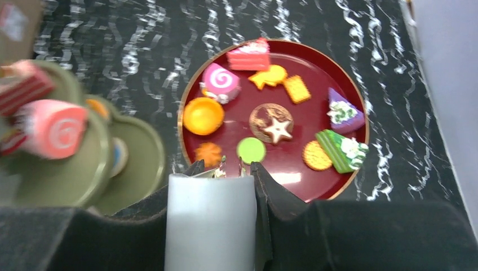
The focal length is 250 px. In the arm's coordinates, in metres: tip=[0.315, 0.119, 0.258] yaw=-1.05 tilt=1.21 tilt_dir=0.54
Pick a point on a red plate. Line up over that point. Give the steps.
Red plate: at (313, 184)
Where the gripper would land: (242, 200)
Gap right in the image ≈ 0.112 m
Gap up in the image ≈ 0.022 m
Image right, in the arm's axes = (cos(yaw), sin(yaw)) = (cos(-1.05), sin(-1.05)) = (0.498, -0.867)
Image up, in the arm's axes = (-sin(yaw), cos(yaw)) = (0.867, 0.498)
Move = gap right · image right + gap up · image up = 0.112 · (0.498, -0.867) + 0.022 · (0.867, 0.498) = (0.075, -0.086) m
Target = tip + move = (0.315, 0.119) + (0.075, -0.086) = (0.390, 0.033) m
Length of the move = √(0.075² + (-0.086)²) = 0.114 m
Lined up before the move (within 0.02 m)? 0.114 ≥ 0.02, so no
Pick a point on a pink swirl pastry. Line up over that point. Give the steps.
Pink swirl pastry: at (220, 79)
Where the gripper would land: (242, 200)
Gap right in the image ≈ -0.031 m
Gap up in the image ≈ 0.191 m
Image right, in the arm's axes = (cos(yaw), sin(yaw)) = (cos(-1.05), sin(-1.05)) = (0.498, -0.867)
Image up, in the arm's axes = (-sin(yaw), cos(yaw)) = (0.867, 0.498)
Move = gap right · image right + gap up · image up = -0.031 · (0.498, -0.867) + 0.191 · (0.867, 0.498) = (0.150, 0.122) m
Target = tip + move = (0.315, 0.119) + (0.150, 0.122) = (0.465, 0.241) m
Length of the move = √(0.150² + 0.122²) = 0.193 m
Lined up before the move (within 0.02 m)? 0.193 ≥ 0.02, so no
